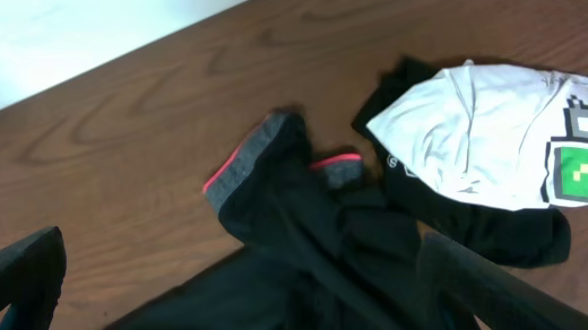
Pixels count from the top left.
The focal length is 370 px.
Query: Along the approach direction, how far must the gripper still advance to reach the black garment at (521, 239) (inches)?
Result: 8.7
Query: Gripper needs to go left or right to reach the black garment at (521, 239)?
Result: right
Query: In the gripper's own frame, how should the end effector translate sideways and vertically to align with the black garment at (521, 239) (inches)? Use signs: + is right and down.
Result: [11.3, 7.5]
